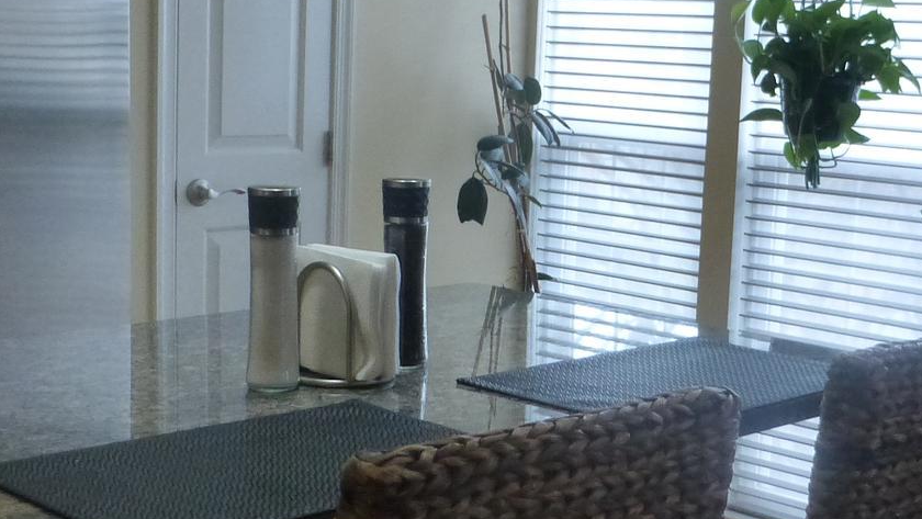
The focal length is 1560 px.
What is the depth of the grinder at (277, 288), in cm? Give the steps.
Opposite edges: (274, 185), (273, 392)
True size ≈ 25.1 cm
Size in the image = √((274 − 273)² + (392 − 185)²) = 207 px
Depth = focal length × true size / size in the image = 1560 × 25.1 / 207 = 189.2 cm
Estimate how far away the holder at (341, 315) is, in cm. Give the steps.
Opposite edges: (345, 247), (345, 387)
True size ≈ 17.8 cm
Size in the image = 387 − 247 = 140 px
Depth = focal length × true size / size in the image = 1560 × 17.8 / 140 = 198.3 cm
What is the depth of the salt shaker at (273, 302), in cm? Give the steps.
Opposite edges: (274, 185), (273, 393)
True size ≈ 25.0 cm
Size in the image = √((274 − 273)² + (393 − 185)²) = 208 px
Depth = focal length × true size / size in the image = 1560 × 25.0 / 208 = 187.5 cm
